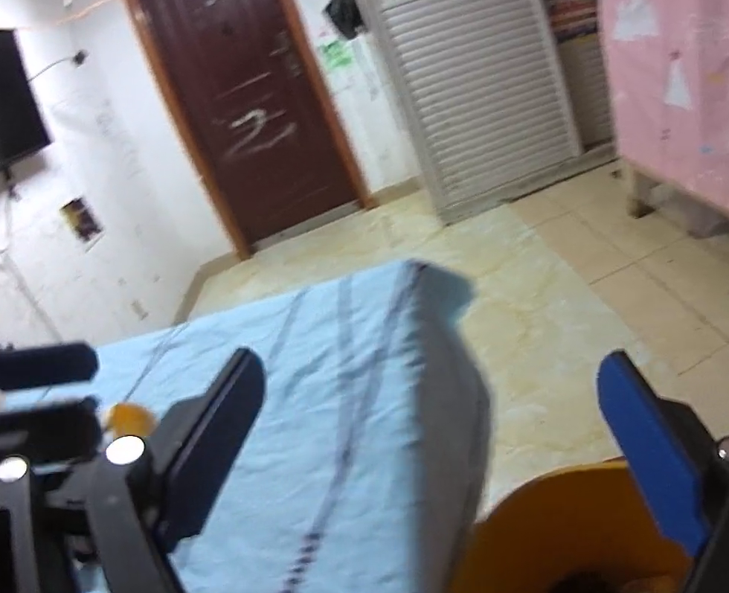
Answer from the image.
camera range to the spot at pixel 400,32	1.67m
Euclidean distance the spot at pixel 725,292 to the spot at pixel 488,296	0.81m
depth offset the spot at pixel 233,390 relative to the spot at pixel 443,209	-1.98m
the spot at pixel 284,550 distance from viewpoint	0.20m
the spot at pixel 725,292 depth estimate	1.05m
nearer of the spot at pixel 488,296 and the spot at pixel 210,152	the spot at pixel 488,296
